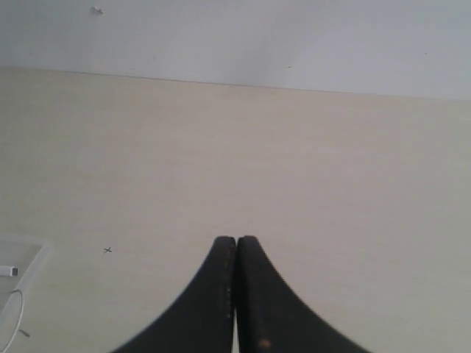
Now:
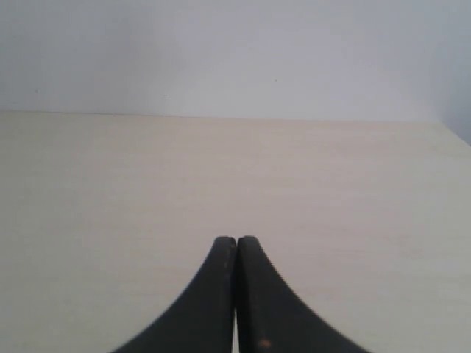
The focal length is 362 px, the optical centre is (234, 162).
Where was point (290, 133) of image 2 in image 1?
[438, 122]
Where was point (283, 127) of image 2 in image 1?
[428, 113]
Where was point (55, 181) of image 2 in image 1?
[197, 180]
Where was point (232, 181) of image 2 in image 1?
[383, 191]
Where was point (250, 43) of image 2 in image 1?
[404, 15]
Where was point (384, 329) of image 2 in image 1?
out of view
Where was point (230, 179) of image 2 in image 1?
[380, 189]
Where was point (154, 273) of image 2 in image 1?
[324, 313]
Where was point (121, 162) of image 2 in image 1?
[255, 158]
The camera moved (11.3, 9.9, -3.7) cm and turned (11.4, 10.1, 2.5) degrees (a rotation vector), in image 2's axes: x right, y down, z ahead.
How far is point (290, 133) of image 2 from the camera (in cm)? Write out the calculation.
Match in image 1: (438, 122)
Lens distortion: small
Without the rotation = (438, 122) rotated by (-11.4, -10.1, -2.5) degrees = (360, 188)
Shift in x = 360 − 290 = 70 px
Pixels from centre = 360 − 234 = 126 px
Depth = (focal length × move right − pixels from centre × move ahead) / shift = (362 × 11.3 − 126 × (-3.7)) / 70 = (4090.6 − (-466.2)) / 70 = 4556.8 / 70 = 65.1 cm
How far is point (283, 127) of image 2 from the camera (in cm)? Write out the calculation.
Match in image 1: (428, 113)
Lens distortion: small
Without the rotation = (428, 113) rotated by (-11.4, -10.1, -2.5) degrees = (350, 180)
Shift in x = 350 − 283 = 67 px
Pixels from centre = 350 − 234 = 116 px
Depth = (focal length × move right − pixels from centre × move ahead) / shift = (362 × 11.3 − 116 × (-3.7)) / 67 = (4090.6 − (-429.2)) / 67 = 4519.8 / 67 = 67.5 cm
